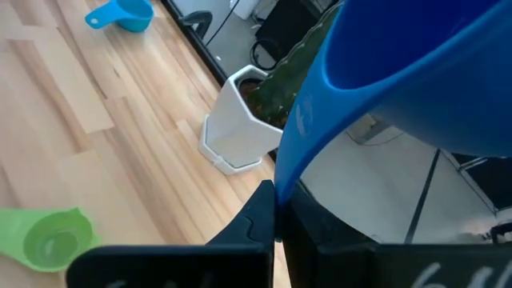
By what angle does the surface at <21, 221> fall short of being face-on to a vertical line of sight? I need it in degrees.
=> 12
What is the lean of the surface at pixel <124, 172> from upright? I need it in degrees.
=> 90
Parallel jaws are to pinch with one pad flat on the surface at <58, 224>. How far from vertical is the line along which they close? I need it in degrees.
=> 42
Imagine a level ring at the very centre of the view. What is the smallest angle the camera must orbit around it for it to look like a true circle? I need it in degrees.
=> 49
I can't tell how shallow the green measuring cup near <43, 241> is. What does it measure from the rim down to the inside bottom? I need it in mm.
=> 19
